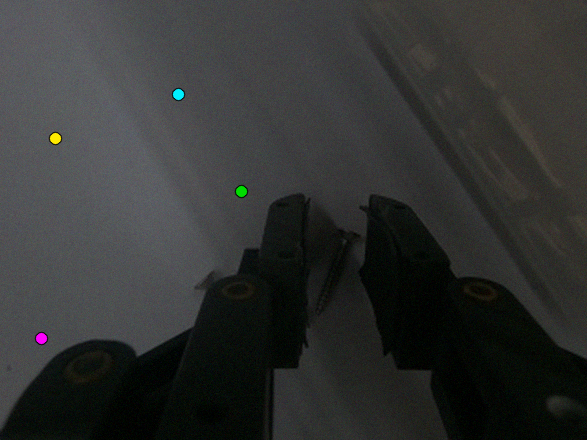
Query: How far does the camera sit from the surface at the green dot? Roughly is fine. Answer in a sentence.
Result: That's 112mm.
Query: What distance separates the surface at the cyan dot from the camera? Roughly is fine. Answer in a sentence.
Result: The camera is 114mm from the surface at the cyan dot.
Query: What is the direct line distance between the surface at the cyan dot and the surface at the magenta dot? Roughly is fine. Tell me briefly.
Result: Best guess: 76mm.
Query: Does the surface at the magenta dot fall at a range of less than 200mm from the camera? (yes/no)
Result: yes
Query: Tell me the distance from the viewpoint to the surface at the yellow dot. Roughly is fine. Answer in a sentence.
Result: The camera is 112mm from the surface at the yellow dot.
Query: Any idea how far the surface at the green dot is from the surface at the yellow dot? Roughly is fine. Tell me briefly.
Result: Roughly 53mm.
